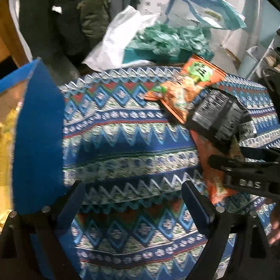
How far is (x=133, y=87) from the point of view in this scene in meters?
0.223

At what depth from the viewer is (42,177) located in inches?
4.35

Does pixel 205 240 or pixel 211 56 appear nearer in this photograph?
pixel 205 240

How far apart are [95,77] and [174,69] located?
0.531ft

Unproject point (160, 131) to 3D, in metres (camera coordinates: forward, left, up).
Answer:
(0.203, -0.032, 0.014)

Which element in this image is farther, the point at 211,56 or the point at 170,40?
the point at 211,56

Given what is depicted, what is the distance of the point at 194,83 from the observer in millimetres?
184

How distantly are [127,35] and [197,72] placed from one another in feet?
0.801

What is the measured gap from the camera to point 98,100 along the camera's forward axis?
201 millimetres

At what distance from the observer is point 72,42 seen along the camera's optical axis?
30.6 cm

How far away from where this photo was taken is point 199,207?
7.5cm

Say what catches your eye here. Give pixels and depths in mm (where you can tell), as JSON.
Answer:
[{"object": "teal bag", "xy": [166, 41], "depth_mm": 258}, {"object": "shelf", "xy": [272, 46]}, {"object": "white plastic bag", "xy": [118, 36], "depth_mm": 285}, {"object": "blue cardboard box", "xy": [37, 140], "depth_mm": 113}]

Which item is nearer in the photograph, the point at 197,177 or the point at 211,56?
the point at 197,177

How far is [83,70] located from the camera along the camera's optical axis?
58.6 cm

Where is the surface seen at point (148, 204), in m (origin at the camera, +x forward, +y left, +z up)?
(0.154, -0.012, -0.083)

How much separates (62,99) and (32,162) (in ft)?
0.496

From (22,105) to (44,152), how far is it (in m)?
0.063

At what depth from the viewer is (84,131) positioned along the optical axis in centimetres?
19.1
